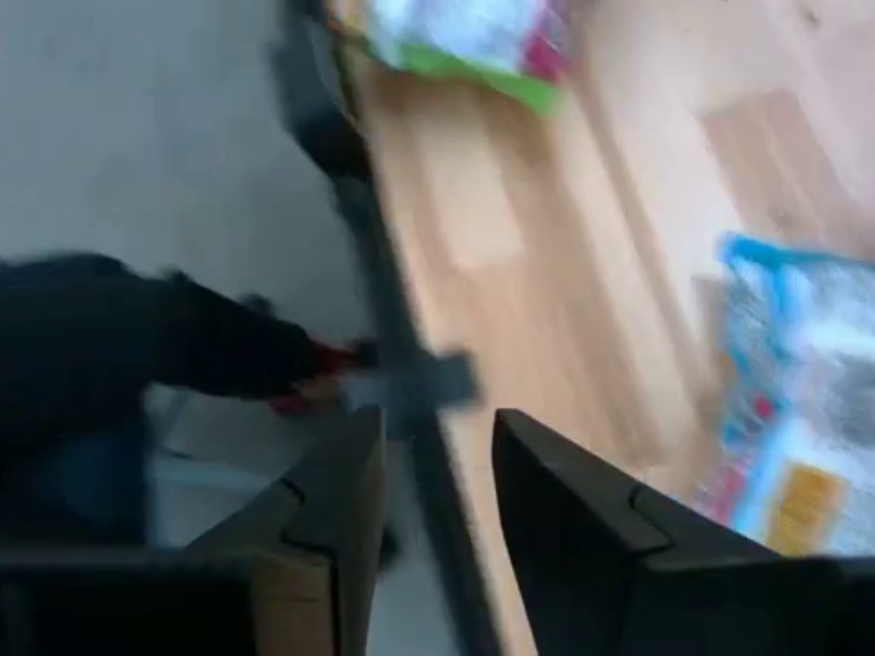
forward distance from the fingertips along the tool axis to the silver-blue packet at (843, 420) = 6 cm
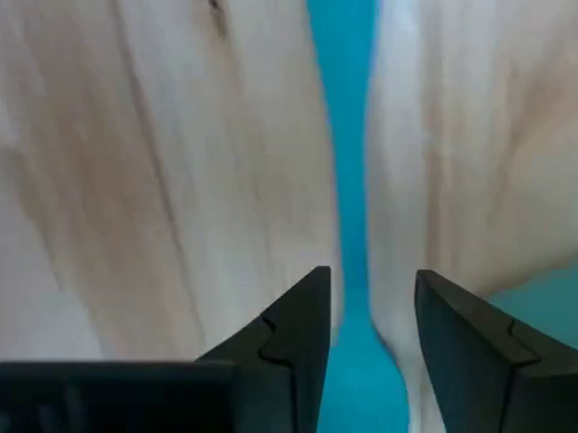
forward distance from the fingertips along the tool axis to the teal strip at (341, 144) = 2 cm
